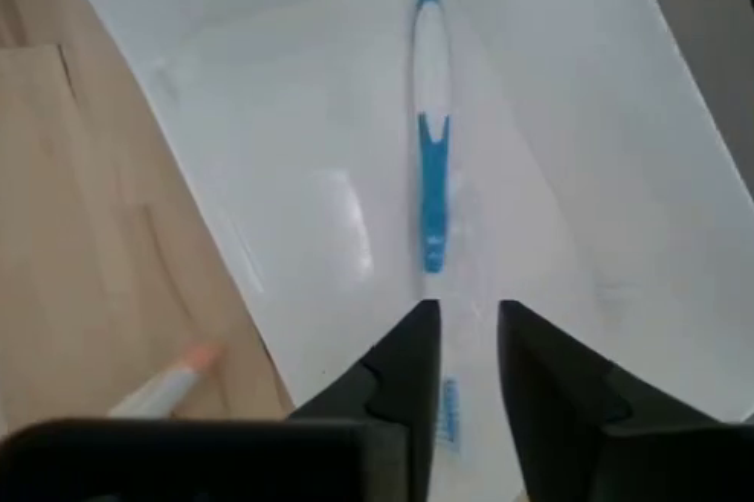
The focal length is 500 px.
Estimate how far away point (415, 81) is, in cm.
19.7
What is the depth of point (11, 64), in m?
0.17
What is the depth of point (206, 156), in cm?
17.8
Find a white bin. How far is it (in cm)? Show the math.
Location: (667, 188)
Endpoints: (233, 273), (681, 55)
Size in pixels = √((681 - 233)² + (273 - 55)²) = 498 px
Real size ≈ 16.0 cm
Distance = focal length × real size / size in pixels = 500 × 16.0 / 498 = 16.1 cm
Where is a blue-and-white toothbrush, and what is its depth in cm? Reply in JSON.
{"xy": [429, 127], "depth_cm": 19.5}
